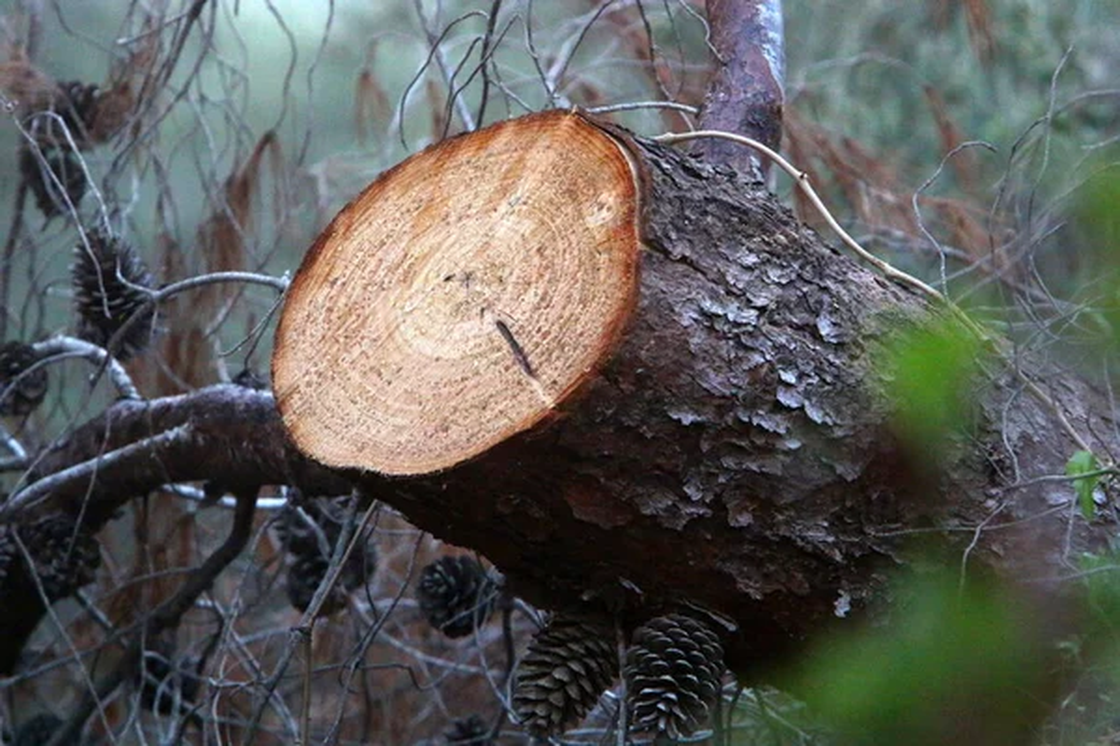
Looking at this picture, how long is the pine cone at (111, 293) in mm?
81

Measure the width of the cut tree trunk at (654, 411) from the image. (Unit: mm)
195

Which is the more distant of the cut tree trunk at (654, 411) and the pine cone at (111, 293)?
pine cone

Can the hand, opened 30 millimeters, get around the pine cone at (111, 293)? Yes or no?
no

